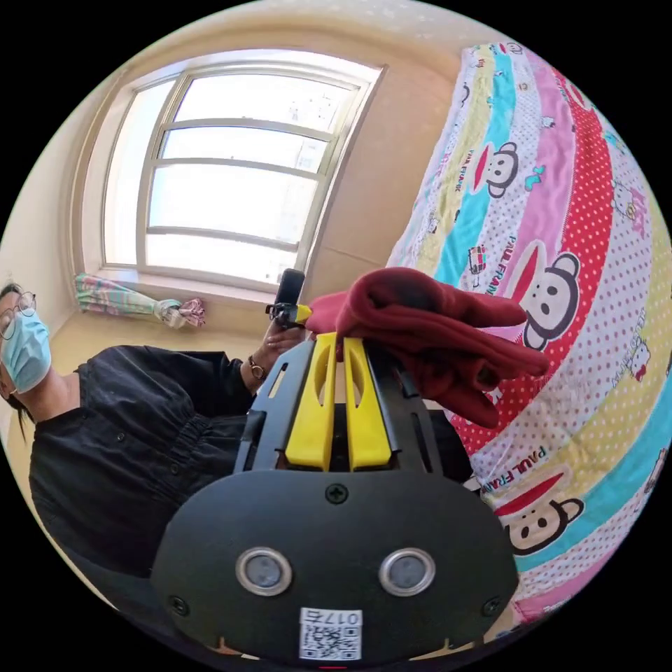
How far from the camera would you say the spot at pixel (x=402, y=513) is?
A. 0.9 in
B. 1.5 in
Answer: B.
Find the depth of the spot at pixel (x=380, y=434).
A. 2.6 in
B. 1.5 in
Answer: A.
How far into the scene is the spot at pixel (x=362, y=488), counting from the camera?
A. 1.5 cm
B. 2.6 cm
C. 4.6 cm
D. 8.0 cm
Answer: C.
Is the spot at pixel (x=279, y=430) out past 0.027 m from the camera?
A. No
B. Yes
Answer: B.
